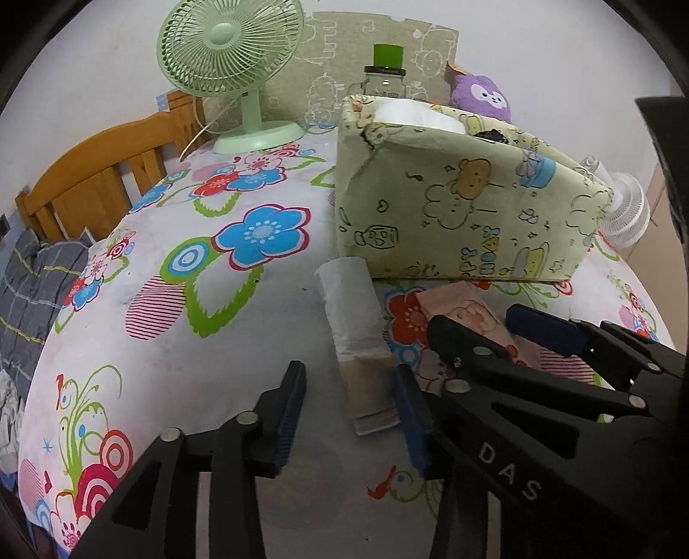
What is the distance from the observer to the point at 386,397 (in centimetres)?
11.2

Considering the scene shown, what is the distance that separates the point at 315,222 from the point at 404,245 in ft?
0.326

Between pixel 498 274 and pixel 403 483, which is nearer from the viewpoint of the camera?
pixel 403 483

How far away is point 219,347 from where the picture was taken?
0.135 m

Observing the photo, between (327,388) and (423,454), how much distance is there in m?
0.071

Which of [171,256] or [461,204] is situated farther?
[171,256]

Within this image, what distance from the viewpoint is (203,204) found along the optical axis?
243 mm

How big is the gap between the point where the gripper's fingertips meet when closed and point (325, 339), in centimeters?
2.1

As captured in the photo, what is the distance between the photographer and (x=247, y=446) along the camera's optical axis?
0.066m

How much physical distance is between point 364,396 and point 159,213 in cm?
29.6

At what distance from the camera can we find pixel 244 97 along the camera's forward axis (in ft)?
1.085

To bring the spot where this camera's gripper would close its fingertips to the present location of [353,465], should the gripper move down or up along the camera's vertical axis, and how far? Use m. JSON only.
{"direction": "down", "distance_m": 0.037}

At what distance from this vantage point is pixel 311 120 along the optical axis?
48.3 cm

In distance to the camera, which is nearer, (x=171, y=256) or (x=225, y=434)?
(x=225, y=434)

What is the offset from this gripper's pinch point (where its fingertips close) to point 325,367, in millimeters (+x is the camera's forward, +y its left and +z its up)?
(1, 11, 1)

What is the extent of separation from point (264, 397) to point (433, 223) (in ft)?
0.377

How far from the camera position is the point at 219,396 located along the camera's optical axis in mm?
117

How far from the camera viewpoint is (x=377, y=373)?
115 mm

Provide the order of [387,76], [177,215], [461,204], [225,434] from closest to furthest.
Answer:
1. [225,434]
2. [461,204]
3. [177,215]
4. [387,76]

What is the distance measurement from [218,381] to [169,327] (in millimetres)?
57

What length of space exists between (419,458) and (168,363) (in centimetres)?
14.0

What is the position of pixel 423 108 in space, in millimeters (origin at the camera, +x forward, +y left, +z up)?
(139, -52, 130)

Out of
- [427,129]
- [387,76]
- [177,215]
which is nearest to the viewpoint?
[427,129]

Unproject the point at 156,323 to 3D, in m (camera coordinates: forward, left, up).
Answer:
(0.143, 0.128, -0.015)

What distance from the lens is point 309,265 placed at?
179mm

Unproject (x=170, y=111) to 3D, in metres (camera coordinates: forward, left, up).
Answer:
(0.365, 0.383, 0.410)

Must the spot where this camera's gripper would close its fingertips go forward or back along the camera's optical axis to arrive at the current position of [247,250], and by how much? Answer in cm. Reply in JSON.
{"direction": "forward", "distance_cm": 5.9}
